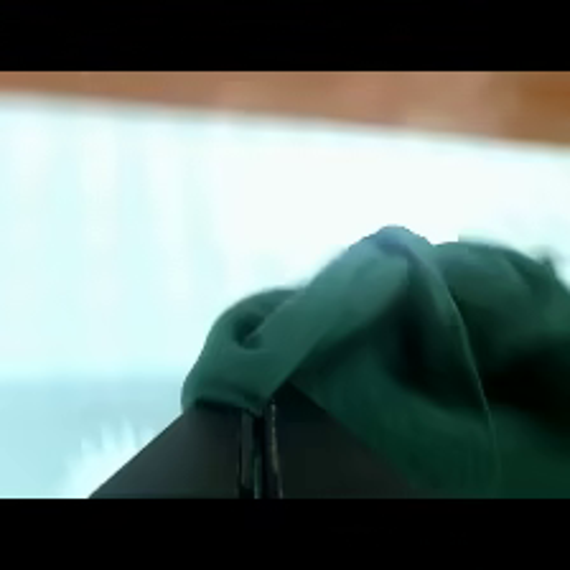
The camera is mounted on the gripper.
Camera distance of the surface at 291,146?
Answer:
Around 80.7 centimetres
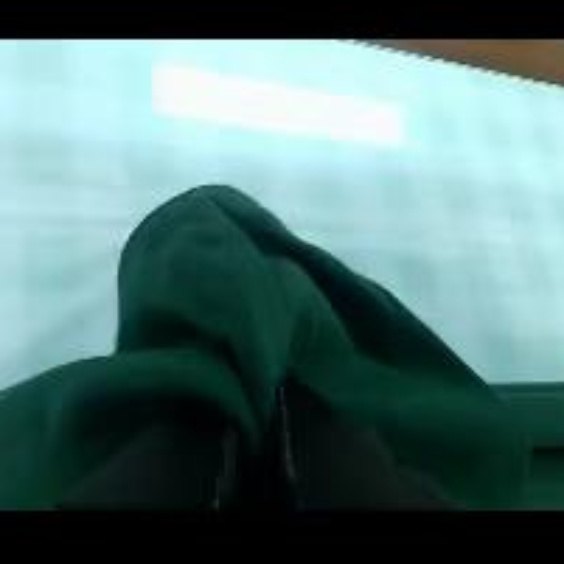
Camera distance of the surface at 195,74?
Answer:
Around 54.5 centimetres
